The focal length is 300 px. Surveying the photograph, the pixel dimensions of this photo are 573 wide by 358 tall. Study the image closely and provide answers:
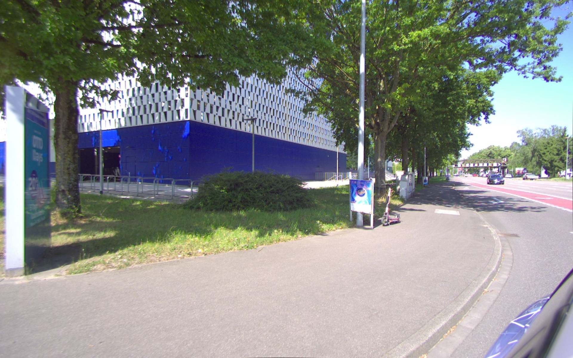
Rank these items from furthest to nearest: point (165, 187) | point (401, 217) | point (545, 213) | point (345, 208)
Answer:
point (165, 187)
point (545, 213)
point (345, 208)
point (401, 217)

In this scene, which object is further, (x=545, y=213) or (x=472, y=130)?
(x=472, y=130)

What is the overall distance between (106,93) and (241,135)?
19.8 metres

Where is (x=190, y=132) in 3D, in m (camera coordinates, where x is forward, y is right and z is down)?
(21.85, -6.80, -3.07)

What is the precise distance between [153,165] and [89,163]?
19884 mm

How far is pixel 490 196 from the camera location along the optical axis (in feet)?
67.5

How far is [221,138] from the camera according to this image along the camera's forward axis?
24963mm

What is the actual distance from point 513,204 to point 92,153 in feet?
141

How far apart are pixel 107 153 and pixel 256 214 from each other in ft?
124

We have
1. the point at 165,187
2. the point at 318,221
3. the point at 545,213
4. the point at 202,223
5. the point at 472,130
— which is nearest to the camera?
the point at 202,223

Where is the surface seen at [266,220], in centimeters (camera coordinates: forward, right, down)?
(773, -43, 112)

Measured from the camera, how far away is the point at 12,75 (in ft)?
19.8

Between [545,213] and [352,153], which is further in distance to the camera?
[352,153]

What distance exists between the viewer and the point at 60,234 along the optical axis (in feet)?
19.8

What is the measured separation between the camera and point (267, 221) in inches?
307

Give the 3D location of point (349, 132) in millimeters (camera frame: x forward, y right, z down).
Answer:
(21993, 4995, -3091)

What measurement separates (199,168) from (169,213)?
529 inches

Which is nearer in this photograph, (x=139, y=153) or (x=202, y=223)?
(x=202, y=223)

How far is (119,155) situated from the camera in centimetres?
2561

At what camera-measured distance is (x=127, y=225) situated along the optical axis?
732cm

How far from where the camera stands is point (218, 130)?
24.6 metres

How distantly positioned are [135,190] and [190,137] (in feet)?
19.8

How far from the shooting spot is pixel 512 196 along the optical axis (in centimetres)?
2022
